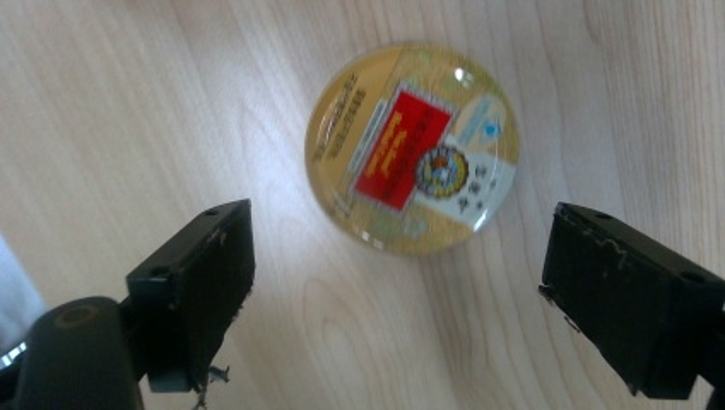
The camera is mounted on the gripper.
### Tell me if the round badge @ <412, 147> is wider than 0.1 m. Return a boolean.
false

### Estimate depth: the round badge @ <412, 147>. (in m)
0.119 m

